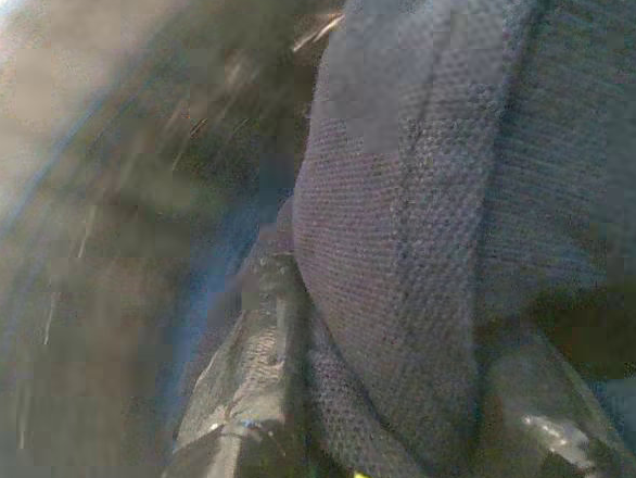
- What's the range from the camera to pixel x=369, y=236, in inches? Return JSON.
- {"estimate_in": 2.4}
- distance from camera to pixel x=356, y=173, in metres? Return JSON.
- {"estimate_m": 0.062}
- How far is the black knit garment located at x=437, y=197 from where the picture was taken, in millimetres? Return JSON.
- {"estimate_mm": 55}
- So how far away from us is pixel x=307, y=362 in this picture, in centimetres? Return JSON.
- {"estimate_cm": 6.7}
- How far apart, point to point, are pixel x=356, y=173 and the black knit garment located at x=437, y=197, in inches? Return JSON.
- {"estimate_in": 0.5}
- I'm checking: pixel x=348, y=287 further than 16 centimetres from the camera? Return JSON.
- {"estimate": false}
